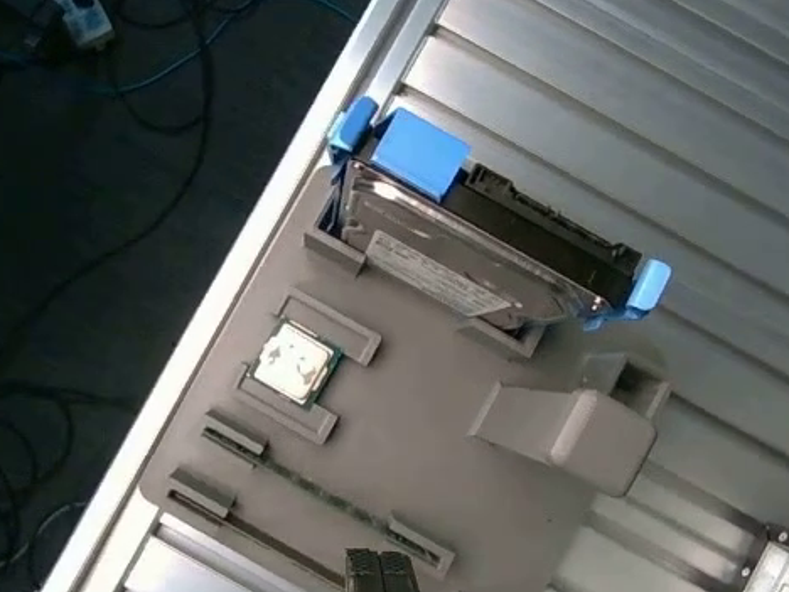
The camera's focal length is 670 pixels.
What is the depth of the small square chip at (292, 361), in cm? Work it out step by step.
True size ≈ 3.7 cm
Edge pixels: (265, 345), (326, 380)
Size in pixels = √((326 - 265)² + (380 - 345)²) = 70 px
Distance = focal length × true size / size in pixels = 670 × 3.7 / 70 = 35.4 cm
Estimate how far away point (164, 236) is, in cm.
118.2
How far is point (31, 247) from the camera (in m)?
1.18
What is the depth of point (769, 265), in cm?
37.2
